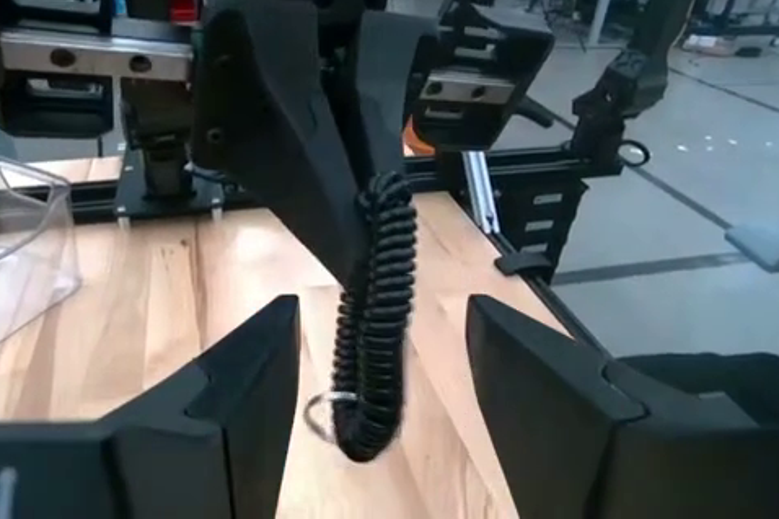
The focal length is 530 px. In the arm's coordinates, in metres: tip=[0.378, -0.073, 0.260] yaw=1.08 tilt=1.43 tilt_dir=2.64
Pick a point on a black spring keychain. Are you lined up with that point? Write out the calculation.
Black spring keychain: pixel (375, 323)
Where the gripper would land if lowered vertically: (384, 353)
Offset right in the image ≈ -0.002 m
Offset up in the image ≈ 0.004 m
Image right, in the arm's axes = (cos(yaw), sin(yaw)) = (cos(1.08), sin(1.08)) = (0.471, 0.882)
Image up, in the arm's axes = (-sin(yaw), cos(yaw)) = (-0.882, 0.471)
Move = offset right · image right + offset up · image up = -0.002 · (0.471, 0.882) + 0.004 · (-0.882, 0.471) = (-0.004, 0.000) m
Goal = tip + move = (0.378, -0.073) + (-0.004, 0.000) = (0.374, -0.073) m
Distance to move = √((-0.004)² + 0.000²) = 0.004 m
Lined up (within 0.02 m)? 0.004 < 0.02, so yes
